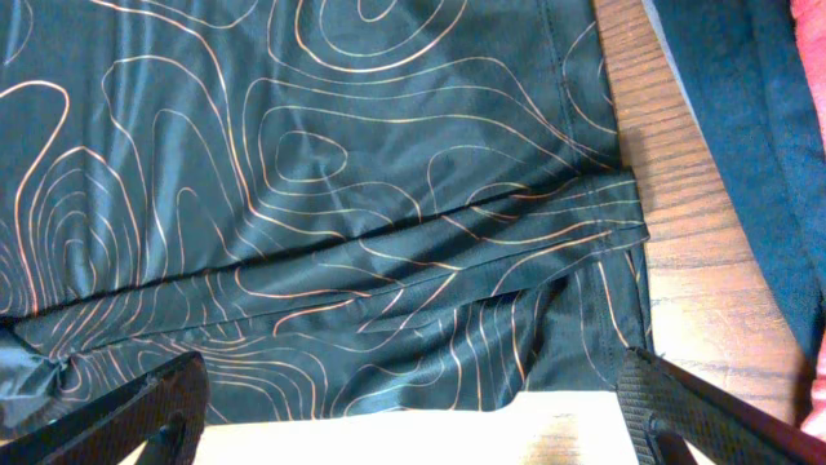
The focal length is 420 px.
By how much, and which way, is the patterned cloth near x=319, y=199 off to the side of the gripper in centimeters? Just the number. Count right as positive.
-5.1
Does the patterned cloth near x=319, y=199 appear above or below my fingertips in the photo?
above
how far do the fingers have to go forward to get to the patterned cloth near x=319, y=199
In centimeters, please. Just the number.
14.7
